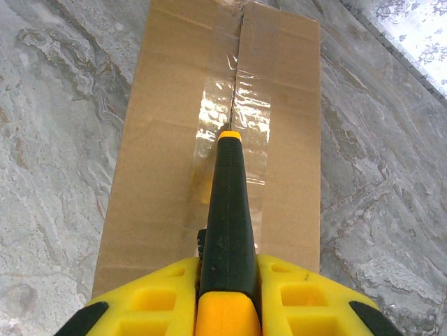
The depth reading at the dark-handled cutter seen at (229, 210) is nine centimetres.
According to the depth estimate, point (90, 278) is twenty-eight centimetres from the camera.
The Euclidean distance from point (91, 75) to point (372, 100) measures forty-three centimetres.
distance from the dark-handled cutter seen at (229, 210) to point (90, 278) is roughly twenty-five centimetres
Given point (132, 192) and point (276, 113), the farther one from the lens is point (276, 113).
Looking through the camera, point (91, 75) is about thirty-two centimetres away.
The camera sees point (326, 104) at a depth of forty-three centimetres.
